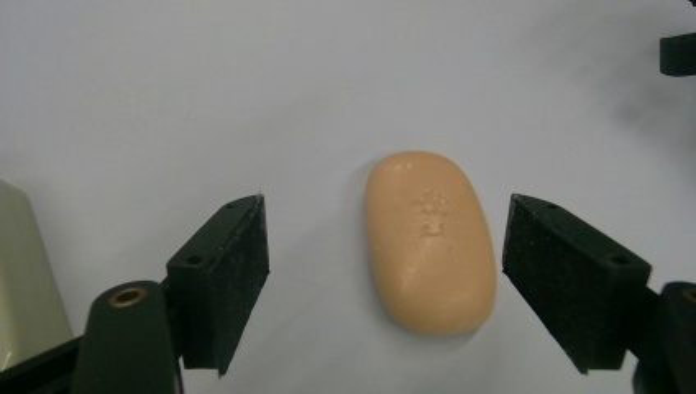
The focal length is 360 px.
How far is the soap bar near (429,240) from me, looking through this camera? [cm] Format: JSON
Answer:
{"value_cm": 15.2}
3 centimetres wide hole, the soap bar near (429,240) pass or not
Format: JSON
Answer:
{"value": false}
